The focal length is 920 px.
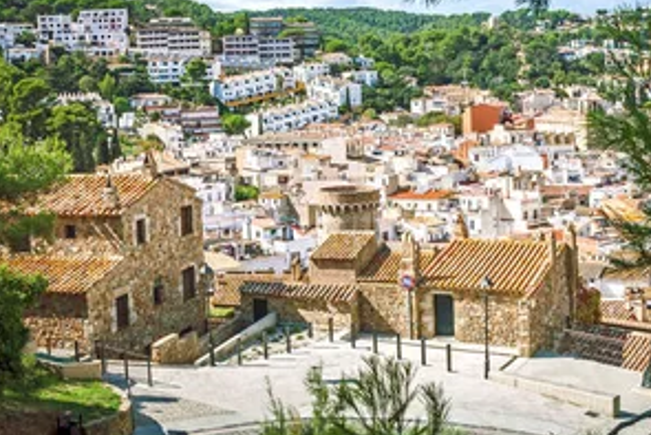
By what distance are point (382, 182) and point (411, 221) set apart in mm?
16598

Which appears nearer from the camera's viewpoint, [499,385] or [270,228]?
[499,385]

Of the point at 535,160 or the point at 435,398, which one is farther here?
the point at 535,160

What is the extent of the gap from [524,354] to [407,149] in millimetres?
61194

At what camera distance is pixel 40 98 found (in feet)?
248

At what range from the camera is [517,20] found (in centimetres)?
541

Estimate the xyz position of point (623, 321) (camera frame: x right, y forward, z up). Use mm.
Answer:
(6925, 21312, -2404)

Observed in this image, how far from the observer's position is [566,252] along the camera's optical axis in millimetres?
19814

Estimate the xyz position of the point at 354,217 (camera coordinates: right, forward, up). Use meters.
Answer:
(0.87, 27.71, 0.02)

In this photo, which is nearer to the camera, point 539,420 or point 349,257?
point 539,420

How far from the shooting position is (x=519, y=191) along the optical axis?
53517mm

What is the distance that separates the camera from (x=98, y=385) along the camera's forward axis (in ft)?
53.6

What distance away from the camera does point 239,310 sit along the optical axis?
23261 mm

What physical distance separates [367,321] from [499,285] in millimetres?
3503

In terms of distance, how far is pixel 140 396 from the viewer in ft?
54.2

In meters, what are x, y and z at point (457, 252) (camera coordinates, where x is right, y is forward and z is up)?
(3.00, 20.81, -0.79)

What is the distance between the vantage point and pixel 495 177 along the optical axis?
62.6m

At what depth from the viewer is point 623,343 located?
60.8ft

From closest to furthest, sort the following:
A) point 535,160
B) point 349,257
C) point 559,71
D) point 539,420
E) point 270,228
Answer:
point 559,71
point 539,420
point 349,257
point 270,228
point 535,160

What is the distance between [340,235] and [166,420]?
9062 millimetres

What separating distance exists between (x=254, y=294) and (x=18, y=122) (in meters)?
10.1

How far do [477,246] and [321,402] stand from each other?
16434 millimetres

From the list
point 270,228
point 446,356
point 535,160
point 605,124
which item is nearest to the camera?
point 605,124
